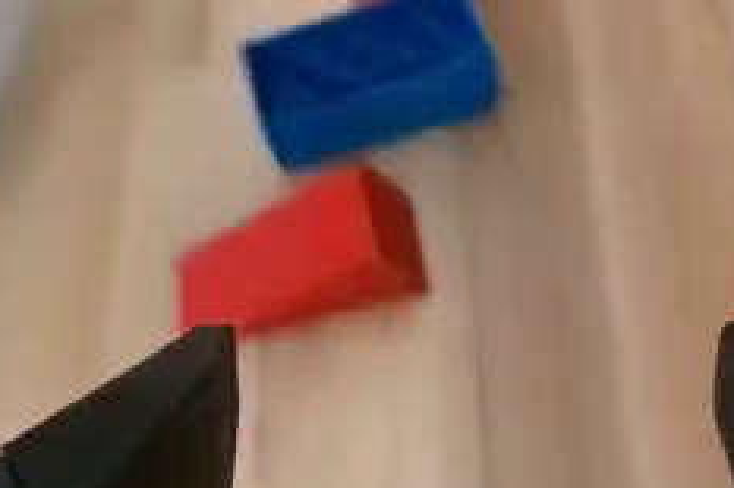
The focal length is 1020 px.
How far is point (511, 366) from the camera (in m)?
0.242
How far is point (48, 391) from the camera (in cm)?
25.9
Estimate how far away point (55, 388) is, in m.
0.259
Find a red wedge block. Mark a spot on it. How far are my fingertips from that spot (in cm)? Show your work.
Where the fingertips would meet: pixel (475, 377), depth ~ 11.0 cm
Red wedge block: pixel (319, 256), depth ~ 24.5 cm
Ahead = object depth - fingertip depth = 24.5 - 11.0 = 13.5 cm
Right of the fingertips ~ -2.5 cm
Down from the fingertips ~ -0.5 cm
Straight-line distance = sqrt(ahead**2 + right**2 + down**2) = sqrt(13.5**2 + (-2.5)**2 + (-0.5)**2) = 13.7 cm
